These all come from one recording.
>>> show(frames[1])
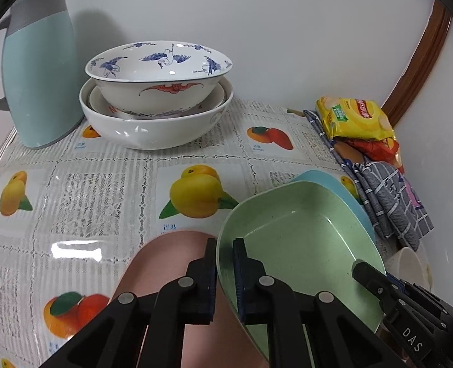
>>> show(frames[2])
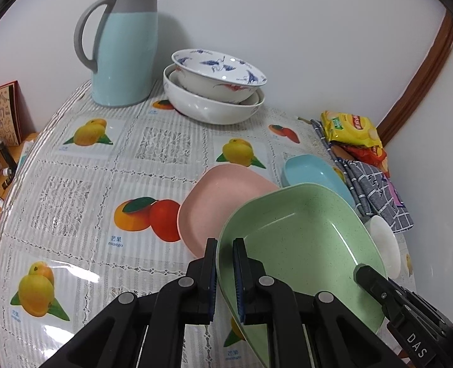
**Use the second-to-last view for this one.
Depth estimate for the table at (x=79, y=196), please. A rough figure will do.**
16 centimeters.

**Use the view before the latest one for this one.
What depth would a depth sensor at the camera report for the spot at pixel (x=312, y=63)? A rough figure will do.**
33 centimeters.

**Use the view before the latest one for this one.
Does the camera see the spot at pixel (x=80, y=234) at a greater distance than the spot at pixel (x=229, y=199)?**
No.

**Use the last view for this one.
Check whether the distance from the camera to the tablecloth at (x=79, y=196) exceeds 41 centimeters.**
No.

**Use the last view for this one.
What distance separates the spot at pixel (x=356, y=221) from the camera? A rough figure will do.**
15 centimeters.

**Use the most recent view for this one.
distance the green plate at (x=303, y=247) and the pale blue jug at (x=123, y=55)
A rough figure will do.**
36 centimeters.

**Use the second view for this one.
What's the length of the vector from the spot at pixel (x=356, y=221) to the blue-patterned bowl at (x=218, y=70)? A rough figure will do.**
39 centimeters.

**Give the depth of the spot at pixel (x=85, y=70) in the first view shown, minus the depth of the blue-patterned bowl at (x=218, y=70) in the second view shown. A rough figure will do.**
-24 centimeters.

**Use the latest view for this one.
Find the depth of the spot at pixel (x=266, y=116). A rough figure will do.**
44 centimeters.

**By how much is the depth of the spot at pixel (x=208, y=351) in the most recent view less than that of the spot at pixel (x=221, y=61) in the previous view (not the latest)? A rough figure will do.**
9 centimeters.

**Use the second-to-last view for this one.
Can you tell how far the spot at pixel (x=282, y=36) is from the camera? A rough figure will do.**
28 centimeters.

